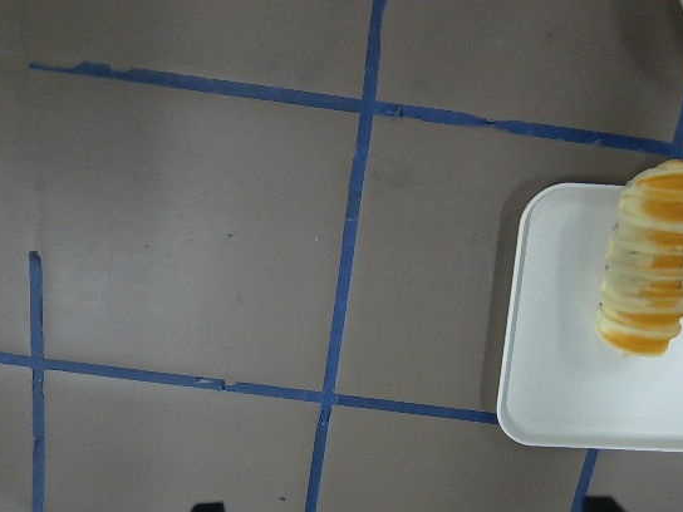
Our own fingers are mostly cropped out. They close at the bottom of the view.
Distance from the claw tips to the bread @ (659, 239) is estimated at 34 centimeters.
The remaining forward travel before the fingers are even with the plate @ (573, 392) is 33 centimeters.
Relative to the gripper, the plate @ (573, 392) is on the right.
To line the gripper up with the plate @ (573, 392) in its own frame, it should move 17 centimeters right and 6 centimeters down.
